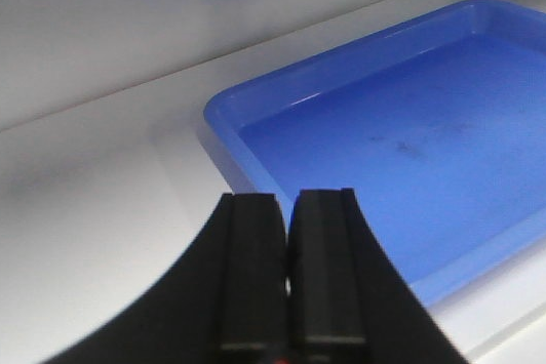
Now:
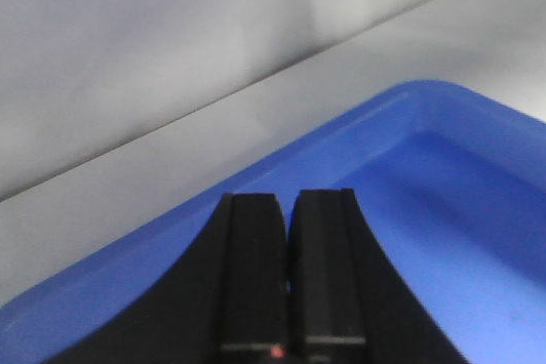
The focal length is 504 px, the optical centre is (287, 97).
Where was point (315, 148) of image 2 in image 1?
[405, 34]
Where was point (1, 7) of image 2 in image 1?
out of view
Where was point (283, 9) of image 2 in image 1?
out of view
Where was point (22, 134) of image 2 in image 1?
[209, 25]
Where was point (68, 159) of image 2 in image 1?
[232, 47]
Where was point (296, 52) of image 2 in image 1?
out of view
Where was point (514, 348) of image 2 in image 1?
[522, 124]
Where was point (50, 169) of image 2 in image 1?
[222, 53]
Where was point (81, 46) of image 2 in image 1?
out of view
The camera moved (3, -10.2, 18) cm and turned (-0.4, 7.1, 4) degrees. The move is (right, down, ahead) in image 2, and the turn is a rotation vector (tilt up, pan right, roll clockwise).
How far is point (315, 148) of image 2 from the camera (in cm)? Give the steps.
Same point in image 1: (405, 34)
Lens distortion: small
With the camera's turn undone = (405, 34) rotated by (0.4, -7.1, -4) degrees = (336, 26)
Parallax in y = 26 - 148 = -122 px
Pixels from centre = 26 - 97 = -71 px
Depth = (focal length × move down - pixels from centre × move ahead) / parallax = (504 × (-10.2) - (-71) × 18) / (-122) = (-5140.8 - (-1278)) / (-122) = -3862.8 / (-122) = 31.7 cm
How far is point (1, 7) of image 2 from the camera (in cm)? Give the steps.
Same point in image 1: out of view, so can't triangulate
Depth by eye ≈ 32.6 cm
